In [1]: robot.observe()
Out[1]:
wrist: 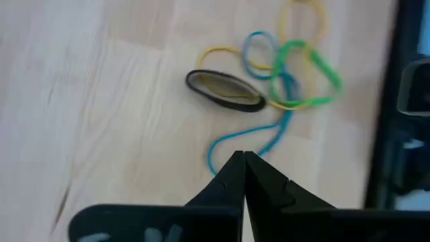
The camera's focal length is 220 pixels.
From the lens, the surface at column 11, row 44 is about 0.15 m away.
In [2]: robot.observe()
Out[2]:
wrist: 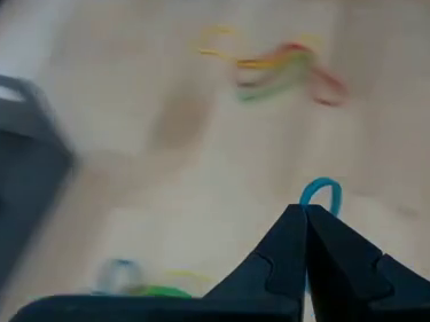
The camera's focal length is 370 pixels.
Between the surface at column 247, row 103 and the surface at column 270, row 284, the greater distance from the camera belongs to the surface at column 247, row 103.
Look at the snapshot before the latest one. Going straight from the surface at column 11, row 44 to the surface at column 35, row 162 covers 0.08 m.
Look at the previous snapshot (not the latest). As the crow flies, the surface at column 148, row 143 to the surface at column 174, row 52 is 0.07 m.
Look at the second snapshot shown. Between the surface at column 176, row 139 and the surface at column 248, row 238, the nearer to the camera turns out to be the surface at column 248, row 238.
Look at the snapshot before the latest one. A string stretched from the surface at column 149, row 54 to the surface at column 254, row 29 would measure 0.09 m.
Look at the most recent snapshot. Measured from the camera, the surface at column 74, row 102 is 0.38 m away.
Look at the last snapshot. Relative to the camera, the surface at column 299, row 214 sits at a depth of 0.09 m.
